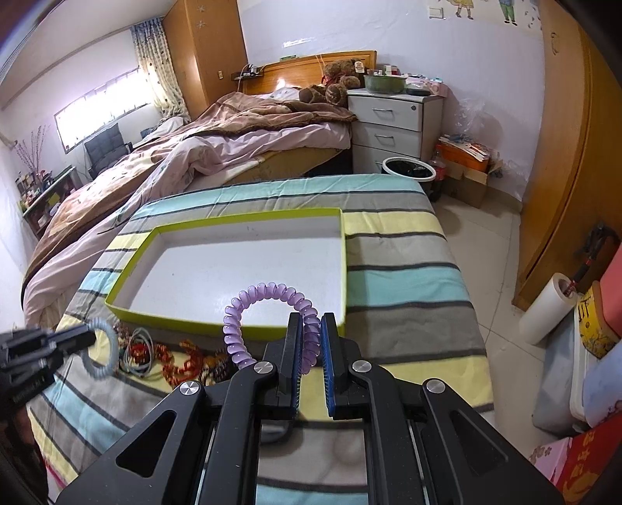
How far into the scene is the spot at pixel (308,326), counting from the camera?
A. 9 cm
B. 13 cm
B.
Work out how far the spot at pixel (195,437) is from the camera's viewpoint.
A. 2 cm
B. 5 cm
B.
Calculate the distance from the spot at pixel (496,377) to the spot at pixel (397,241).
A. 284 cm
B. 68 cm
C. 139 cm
B.
